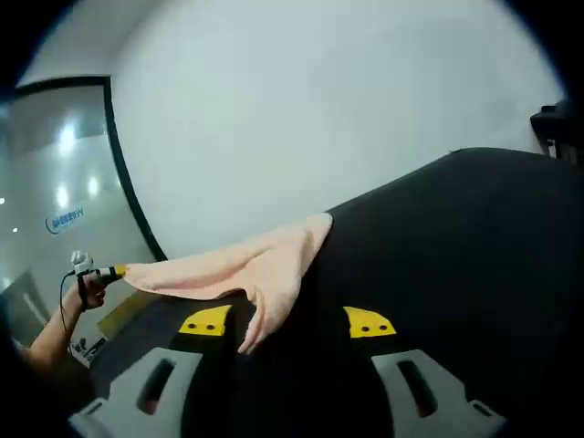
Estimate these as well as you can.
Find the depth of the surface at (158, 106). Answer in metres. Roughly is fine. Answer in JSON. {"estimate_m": 0.60}
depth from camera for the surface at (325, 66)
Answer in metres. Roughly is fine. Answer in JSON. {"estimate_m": 0.43}
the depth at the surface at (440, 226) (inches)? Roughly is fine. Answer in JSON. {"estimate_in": 7}
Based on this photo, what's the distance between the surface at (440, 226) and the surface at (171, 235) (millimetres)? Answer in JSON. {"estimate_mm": 995}
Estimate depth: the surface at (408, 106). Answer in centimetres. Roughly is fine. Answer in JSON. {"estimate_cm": 41}
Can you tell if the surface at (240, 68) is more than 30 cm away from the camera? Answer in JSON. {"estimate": true}
